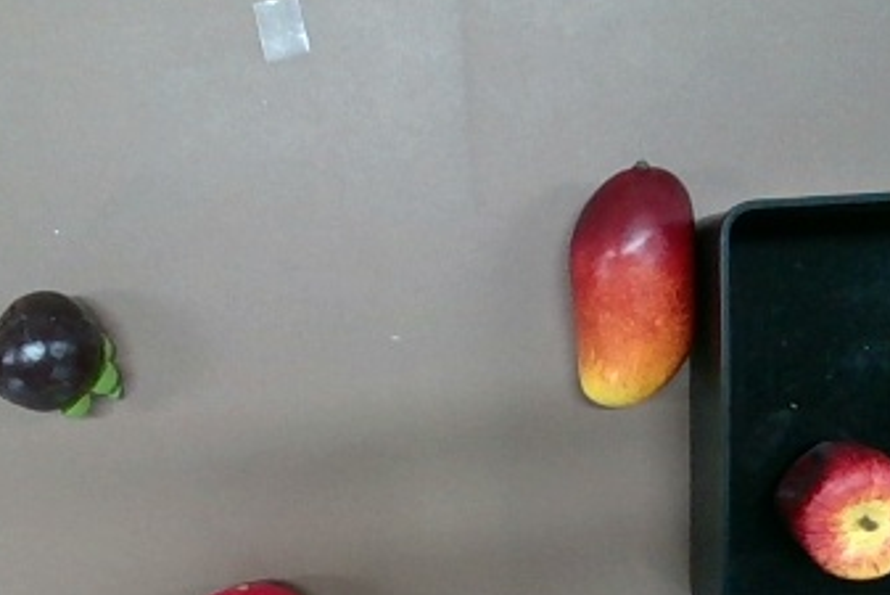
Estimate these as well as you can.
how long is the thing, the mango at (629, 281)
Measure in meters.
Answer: 0.118
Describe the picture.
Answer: A red and yellow mango lies beside a black tray holding a red and yellow fruit, with a dark purple fruit with green leaves at the left and part of a red object at the bottom edge, all on a brownish-grey surface.
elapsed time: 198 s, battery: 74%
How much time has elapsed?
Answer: 198 s
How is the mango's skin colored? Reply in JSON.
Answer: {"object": "mango", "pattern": "gradient", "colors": ["dark red", "orange", "yellow"]}
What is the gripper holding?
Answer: Nothing visible; no gripper in view
